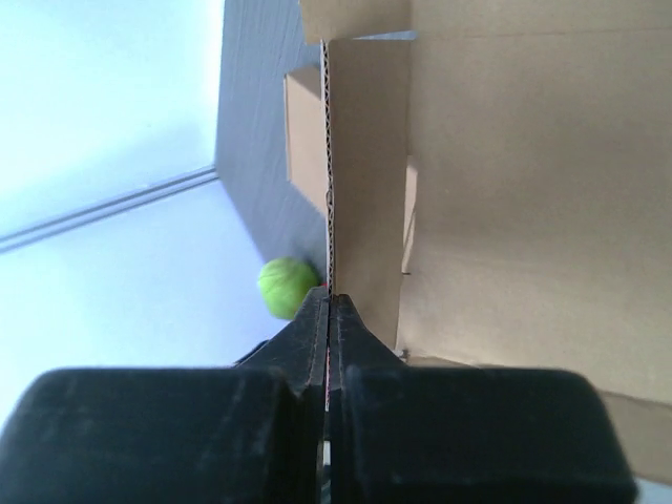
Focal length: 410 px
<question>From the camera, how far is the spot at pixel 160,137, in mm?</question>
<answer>744</answer>
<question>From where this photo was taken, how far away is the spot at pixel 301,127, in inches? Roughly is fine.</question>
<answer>16</answer>
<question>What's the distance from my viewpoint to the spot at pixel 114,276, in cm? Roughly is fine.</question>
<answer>82</answer>
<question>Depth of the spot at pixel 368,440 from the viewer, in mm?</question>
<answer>31</answer>
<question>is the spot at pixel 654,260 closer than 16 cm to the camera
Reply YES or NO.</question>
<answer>NO.</answer>
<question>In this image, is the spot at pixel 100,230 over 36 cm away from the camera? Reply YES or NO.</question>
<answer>YES.</answer>
